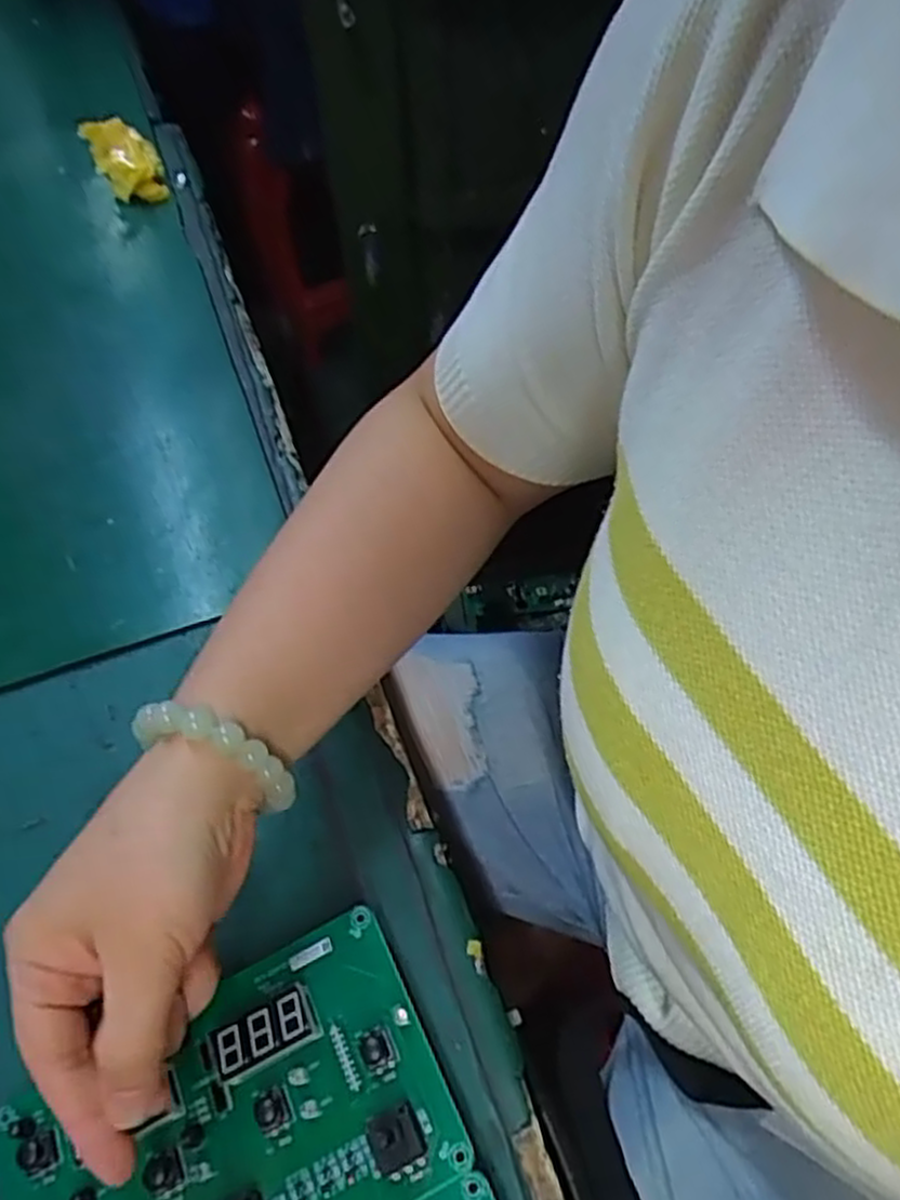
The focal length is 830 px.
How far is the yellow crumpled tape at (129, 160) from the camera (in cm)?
69.4
